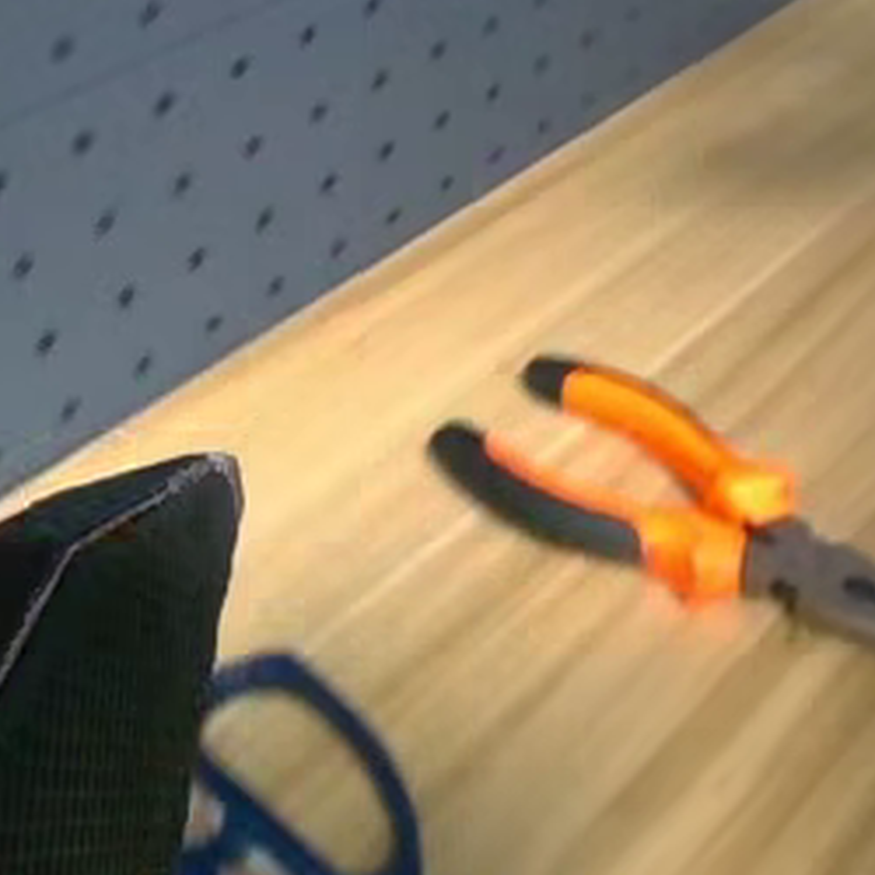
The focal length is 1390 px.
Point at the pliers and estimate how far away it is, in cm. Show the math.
Pixel: (719, 547)
Edge pixels: (712, 599), (768, 463)
Size in pixels = sqrt((768 - 712)^2 + (599 - 463)^2) = 147 px
Real size ≈ 3.9 cm
Distance = focal length * real size / size in pixels = 1390 * 3.9 / 147 = 36.9 cm
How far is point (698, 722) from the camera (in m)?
0.328
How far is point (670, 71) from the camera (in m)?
0.539
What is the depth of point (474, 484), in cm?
36.6
